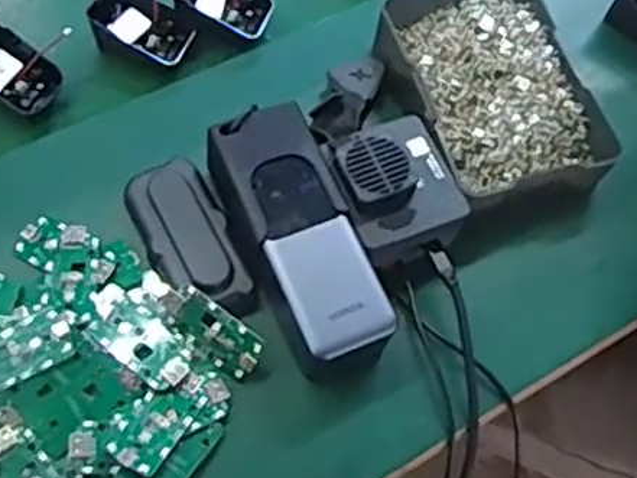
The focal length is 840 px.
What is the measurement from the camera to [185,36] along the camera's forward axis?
0.589 m

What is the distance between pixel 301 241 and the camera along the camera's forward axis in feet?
1.572

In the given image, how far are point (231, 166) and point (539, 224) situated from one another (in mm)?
210

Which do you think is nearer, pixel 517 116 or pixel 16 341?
pixel 16 341

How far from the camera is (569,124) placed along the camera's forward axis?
56.2 cm

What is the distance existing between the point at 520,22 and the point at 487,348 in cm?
23.0

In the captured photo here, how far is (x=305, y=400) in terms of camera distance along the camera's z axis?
493 mm

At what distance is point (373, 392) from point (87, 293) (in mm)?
178

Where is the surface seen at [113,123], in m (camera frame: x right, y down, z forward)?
(-0.142, -0.080, 0.576)

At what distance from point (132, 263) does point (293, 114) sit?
0.134 m

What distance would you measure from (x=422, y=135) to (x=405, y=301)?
104 millimetres

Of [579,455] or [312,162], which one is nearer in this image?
[312,162]

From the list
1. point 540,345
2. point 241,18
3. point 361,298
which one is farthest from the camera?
point 241,18

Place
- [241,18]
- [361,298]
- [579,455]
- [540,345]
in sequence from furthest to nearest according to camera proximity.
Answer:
[579,455], [241,18], [540,345], [361,298]

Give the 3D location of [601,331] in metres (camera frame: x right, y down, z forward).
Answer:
(0.180, 0.058, 0.540)

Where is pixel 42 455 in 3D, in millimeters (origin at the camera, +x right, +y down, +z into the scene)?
(-149, 117, 453)

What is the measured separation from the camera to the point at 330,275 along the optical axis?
0.473m

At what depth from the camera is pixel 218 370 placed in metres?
0.489

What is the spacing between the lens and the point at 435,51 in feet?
1.882

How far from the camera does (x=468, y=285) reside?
529mm

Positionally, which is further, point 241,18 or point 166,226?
point 241,18

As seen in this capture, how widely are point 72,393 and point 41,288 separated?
0.220ft

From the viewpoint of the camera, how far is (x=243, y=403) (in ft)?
1.595
